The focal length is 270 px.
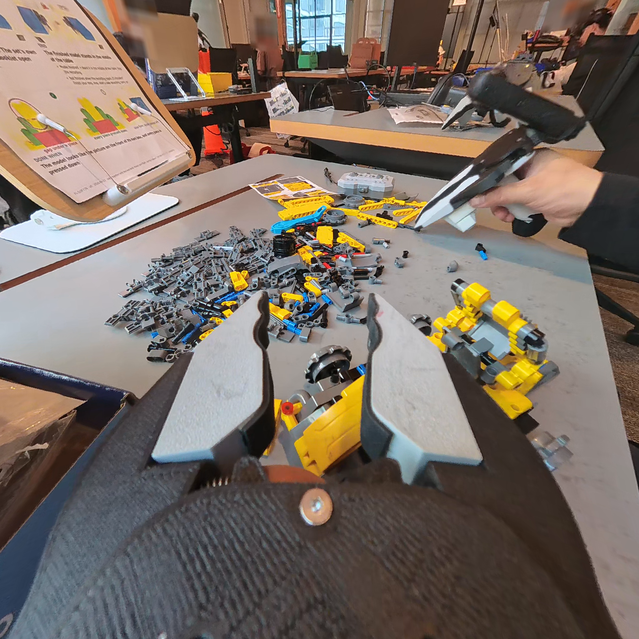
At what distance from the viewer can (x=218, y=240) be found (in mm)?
397

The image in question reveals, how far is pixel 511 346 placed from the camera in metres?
0.144

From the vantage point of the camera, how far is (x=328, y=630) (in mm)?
37

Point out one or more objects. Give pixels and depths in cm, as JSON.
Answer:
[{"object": "bigger yellow model", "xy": [491, 345], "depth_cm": 15.7}, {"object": "grey table", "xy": [62, 311], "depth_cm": 28.3}]

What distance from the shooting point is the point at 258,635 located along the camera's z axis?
3.7 centimetres

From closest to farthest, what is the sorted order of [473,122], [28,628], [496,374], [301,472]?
[28,628]
[301,472]
[496,374]
[473,122]

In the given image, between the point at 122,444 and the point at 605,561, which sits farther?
the point at 605,561

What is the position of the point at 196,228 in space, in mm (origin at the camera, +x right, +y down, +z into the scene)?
(-197, -145, 428)

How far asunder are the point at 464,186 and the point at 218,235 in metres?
0.350

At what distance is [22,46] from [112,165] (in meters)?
0.131

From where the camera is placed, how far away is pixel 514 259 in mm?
360

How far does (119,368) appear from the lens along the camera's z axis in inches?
9.01

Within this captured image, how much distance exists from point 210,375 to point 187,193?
0.589 metres

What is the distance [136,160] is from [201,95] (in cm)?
183.6

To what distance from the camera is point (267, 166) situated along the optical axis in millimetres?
691

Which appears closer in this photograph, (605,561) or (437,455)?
(437,455)

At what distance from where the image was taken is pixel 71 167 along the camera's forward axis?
30.3 centimetres

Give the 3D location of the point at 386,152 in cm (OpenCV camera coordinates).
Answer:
(16.6, -41.2, 66.2)
